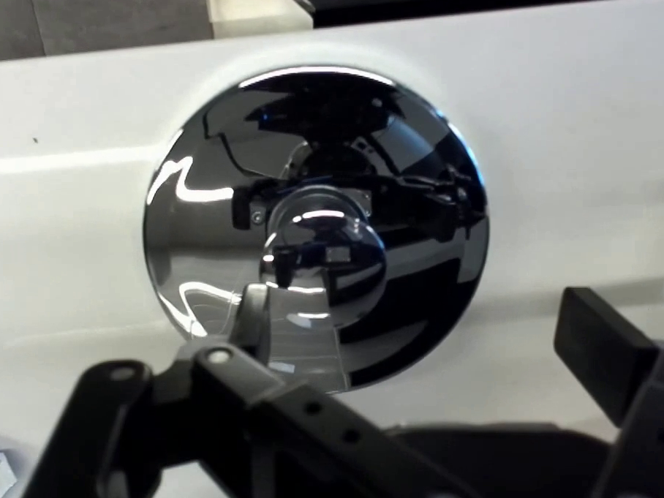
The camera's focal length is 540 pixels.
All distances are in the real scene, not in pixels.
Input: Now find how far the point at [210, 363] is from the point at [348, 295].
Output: 102 millimeters
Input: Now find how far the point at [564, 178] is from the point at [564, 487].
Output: 157 millimeters
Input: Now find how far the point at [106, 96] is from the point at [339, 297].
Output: 115 millimeters
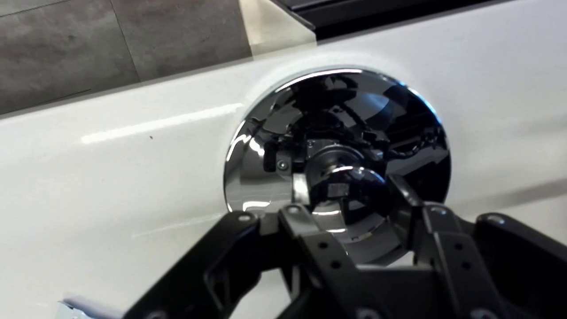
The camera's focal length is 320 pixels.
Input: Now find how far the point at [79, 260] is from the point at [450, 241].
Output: 230 millimeters
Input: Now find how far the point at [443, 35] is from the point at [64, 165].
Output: 229 millimeters
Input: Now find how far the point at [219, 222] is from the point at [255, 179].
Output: 69 millimeters
